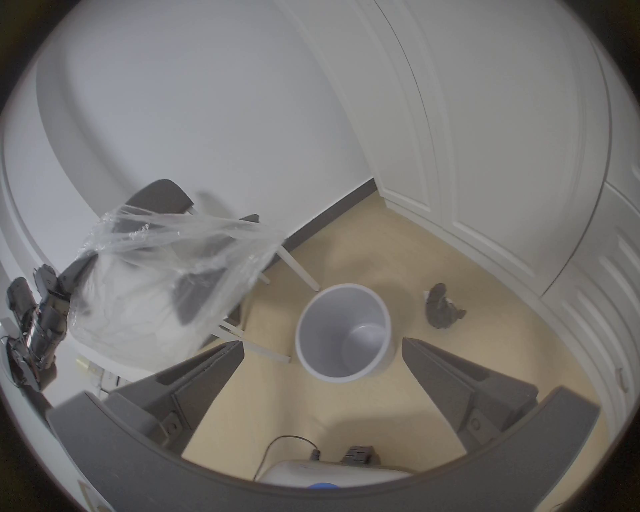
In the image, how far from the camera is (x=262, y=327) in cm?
80.9

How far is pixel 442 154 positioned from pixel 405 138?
0.13 meters

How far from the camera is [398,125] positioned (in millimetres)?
406

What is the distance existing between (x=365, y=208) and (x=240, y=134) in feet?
2.56

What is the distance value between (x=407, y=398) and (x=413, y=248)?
0.54 meters

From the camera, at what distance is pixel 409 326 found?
1.603ft

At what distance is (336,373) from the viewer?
14.59 inches

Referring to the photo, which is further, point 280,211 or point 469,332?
point 280,211

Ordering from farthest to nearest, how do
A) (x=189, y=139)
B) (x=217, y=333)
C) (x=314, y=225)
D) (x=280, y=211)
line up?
(x=314, y=225), (x=280, y=211), (x=189, y=139), (x=217, y=333)

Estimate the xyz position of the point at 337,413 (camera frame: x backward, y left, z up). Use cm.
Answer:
(-41.5, -5.5, -48.6)

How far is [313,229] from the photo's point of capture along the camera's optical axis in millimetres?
1066

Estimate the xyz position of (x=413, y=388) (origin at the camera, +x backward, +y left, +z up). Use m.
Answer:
(-0.370, -0.260, -0.368)

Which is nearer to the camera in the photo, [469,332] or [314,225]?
[469,332]

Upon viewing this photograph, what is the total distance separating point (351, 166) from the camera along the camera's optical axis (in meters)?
0.92

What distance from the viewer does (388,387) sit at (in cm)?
40.6

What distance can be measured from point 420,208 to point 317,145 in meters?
0.59

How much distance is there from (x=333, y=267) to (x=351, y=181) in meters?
0.54

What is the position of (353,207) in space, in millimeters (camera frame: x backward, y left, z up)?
(-1066, -216, 310)

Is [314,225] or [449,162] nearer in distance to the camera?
[449,162]

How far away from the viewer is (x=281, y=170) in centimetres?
81.6

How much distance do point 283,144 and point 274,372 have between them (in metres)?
1.03

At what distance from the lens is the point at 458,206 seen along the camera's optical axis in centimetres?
40.9

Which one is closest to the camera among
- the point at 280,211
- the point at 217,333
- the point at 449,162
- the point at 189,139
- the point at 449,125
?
the point at 449,125
